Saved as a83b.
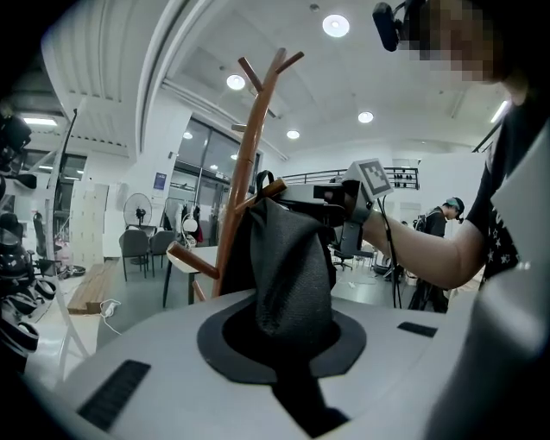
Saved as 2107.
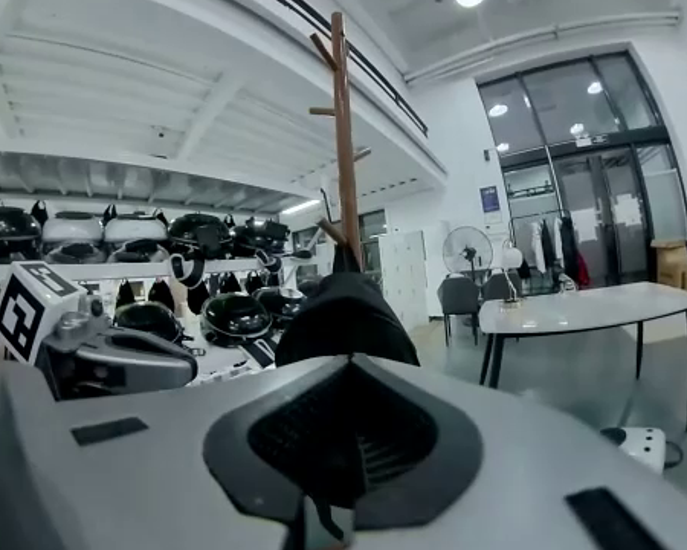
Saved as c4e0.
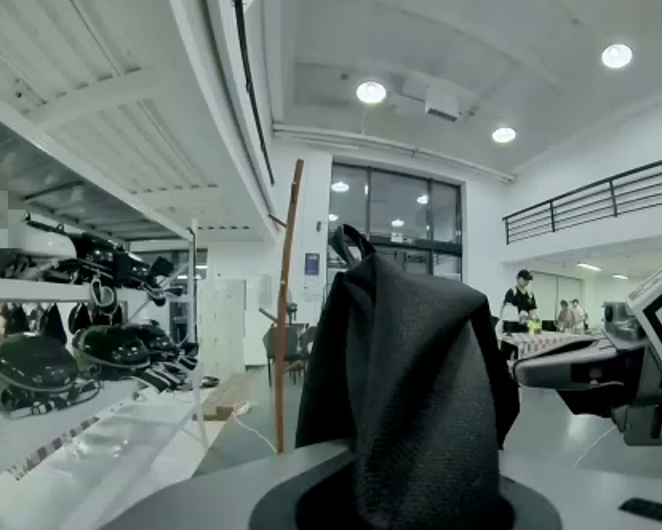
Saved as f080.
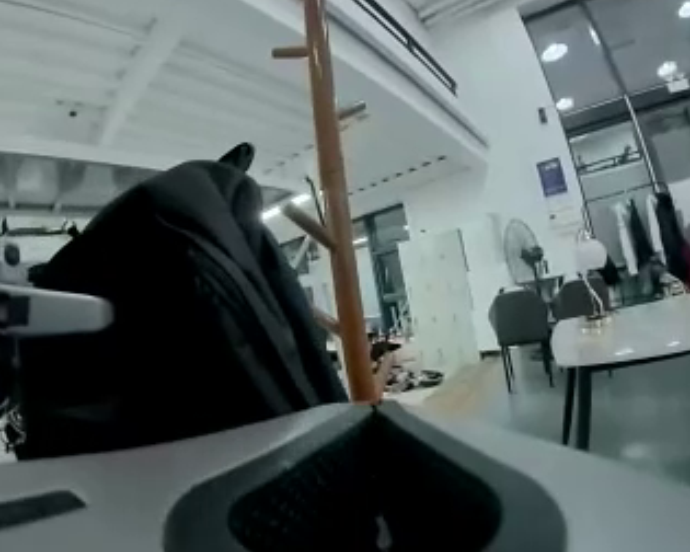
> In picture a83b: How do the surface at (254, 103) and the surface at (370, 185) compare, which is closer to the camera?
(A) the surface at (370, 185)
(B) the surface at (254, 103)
A
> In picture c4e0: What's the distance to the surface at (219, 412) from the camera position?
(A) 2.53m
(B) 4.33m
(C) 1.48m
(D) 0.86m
A
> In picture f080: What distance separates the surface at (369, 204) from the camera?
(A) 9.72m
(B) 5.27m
B
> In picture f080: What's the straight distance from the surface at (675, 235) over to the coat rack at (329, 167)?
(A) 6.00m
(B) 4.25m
B
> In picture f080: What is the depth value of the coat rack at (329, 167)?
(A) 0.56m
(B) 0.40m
B
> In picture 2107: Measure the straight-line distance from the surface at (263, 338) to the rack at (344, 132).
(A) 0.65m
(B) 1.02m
B
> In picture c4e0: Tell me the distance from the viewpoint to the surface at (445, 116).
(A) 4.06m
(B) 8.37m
A
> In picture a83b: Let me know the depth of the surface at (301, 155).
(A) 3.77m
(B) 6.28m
B
